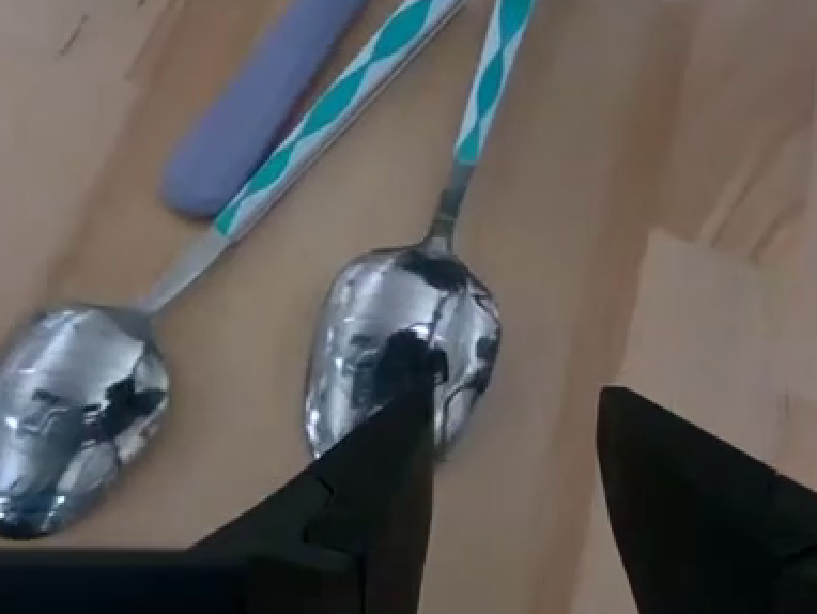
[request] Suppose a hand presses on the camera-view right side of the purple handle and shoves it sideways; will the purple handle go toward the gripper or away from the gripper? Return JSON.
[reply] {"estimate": "away from the gripper"}
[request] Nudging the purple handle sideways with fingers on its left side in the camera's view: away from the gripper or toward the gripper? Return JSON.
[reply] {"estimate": "toward the gripper"}
